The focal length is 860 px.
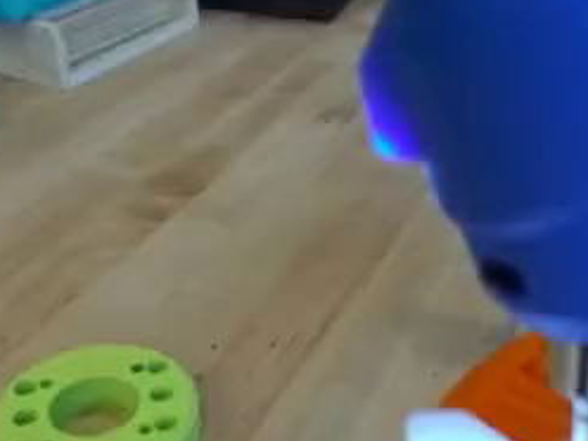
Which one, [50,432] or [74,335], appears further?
[74,335]

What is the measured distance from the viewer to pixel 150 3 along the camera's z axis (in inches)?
31.95

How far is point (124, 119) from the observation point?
686 millimetres

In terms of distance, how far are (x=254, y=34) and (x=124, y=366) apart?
50.1 centimetres

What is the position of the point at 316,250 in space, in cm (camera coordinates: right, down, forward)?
(1.4, 1.8, 52.6)

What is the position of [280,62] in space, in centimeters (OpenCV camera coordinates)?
(-1.0, -13.9, 78.5)

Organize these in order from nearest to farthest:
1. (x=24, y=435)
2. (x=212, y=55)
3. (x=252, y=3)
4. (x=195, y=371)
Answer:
(x=24, y=435) < (x=195, y=371) < (x=212, y=55) < (x=252, y=3)

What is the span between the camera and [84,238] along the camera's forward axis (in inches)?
21.38

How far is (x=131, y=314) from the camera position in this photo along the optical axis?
0.476 metres

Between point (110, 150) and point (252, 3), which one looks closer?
point (110, 150)

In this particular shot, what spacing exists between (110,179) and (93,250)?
0.287 feet

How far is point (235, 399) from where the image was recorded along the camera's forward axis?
1.362 feet

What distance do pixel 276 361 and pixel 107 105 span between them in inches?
13.47

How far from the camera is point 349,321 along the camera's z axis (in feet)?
1.528

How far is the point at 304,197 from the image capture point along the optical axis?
0.579 meters

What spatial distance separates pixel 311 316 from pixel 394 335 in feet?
0.156

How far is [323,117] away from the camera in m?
0.688

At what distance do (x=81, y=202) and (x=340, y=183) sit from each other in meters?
0.171

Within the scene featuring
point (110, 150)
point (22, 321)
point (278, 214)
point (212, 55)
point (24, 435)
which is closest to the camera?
point (24, 435)

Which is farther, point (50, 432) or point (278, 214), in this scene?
point (278, 214)

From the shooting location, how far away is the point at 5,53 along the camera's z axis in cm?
74.4

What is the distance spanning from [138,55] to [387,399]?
0.484 metres

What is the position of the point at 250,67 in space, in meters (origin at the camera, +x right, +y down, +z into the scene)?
(-0.037, -0.132, 0.774)
